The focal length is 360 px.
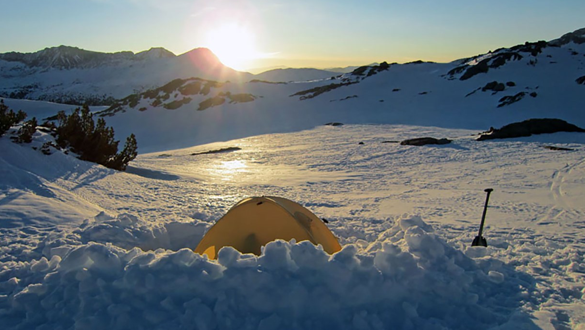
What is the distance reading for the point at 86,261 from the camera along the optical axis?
10.7 feet

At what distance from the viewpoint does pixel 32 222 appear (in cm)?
555

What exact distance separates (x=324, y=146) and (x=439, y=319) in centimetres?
1778

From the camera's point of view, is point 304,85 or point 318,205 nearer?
point 318,205

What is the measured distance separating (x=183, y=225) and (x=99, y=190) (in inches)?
128

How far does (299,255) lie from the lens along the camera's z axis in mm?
3241

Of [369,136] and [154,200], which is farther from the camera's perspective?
[369,136]

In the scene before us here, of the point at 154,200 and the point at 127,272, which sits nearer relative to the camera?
the point at 127,272

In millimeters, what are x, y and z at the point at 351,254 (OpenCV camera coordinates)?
(537, 814, 3313)

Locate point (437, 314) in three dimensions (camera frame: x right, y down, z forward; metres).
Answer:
(1.24, 1.29, 3.14)

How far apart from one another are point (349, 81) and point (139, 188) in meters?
46.1

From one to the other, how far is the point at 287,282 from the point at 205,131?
34.5 meters

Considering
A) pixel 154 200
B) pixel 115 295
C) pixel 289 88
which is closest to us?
pixel 115 295

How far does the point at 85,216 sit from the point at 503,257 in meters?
6.59

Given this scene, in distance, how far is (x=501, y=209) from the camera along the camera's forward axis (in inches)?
302

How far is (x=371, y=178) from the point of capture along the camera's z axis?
11981 millimetres

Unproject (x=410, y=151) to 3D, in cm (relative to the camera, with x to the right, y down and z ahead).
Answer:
(532, -60, 1643)

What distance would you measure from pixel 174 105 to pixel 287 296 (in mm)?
45535

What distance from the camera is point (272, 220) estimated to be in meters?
4.83

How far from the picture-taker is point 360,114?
36882 millimetres

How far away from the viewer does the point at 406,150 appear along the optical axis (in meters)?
16.8

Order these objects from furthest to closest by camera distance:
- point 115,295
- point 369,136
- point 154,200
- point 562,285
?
point 369,136
point 154,200
point 562,285
point 115,295

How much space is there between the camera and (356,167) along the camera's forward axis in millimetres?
14283
